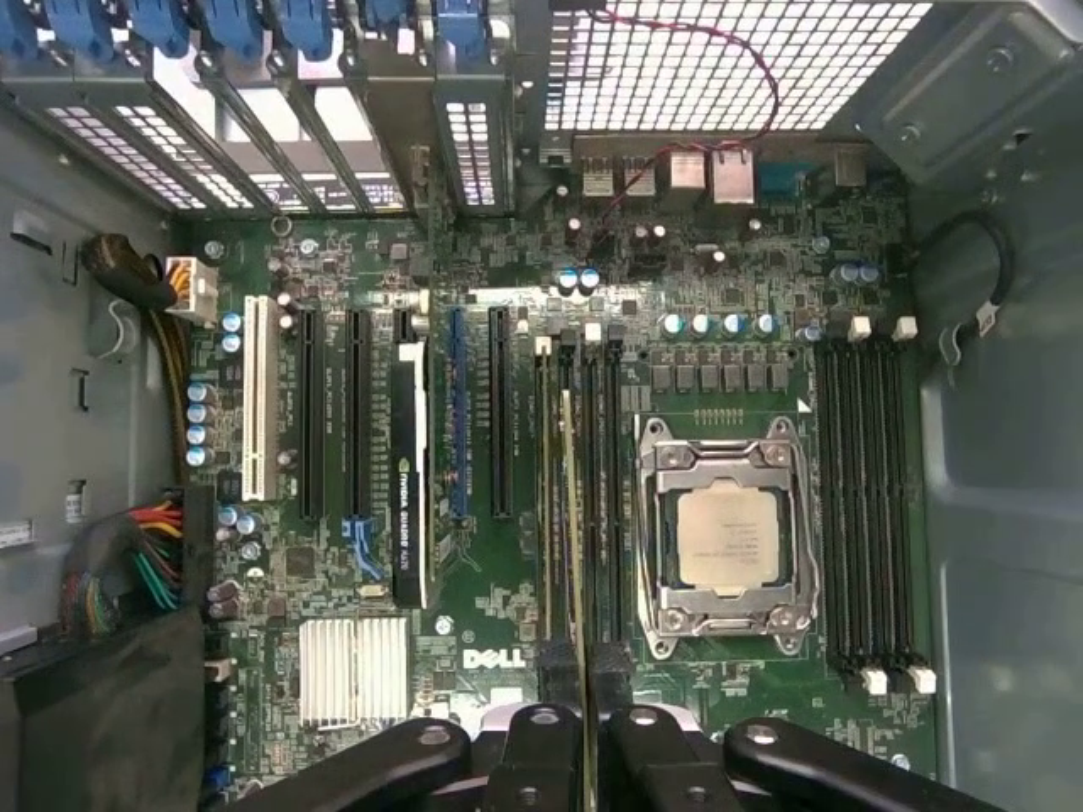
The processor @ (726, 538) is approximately 4.4 centimetres in width.
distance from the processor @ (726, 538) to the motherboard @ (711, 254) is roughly 12.4 centimetres
